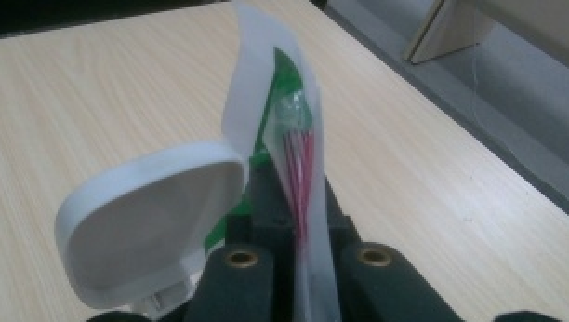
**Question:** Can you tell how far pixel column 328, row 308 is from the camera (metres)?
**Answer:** 0.070 m.

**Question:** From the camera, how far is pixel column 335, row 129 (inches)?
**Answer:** 17.1 in.

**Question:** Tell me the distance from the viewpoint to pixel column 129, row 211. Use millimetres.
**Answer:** 124 mm.

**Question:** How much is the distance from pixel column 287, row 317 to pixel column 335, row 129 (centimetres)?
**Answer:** 36.8 cm.

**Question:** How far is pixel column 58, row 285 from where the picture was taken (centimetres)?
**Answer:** 25.8 cm.

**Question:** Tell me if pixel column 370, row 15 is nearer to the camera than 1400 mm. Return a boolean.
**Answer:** False

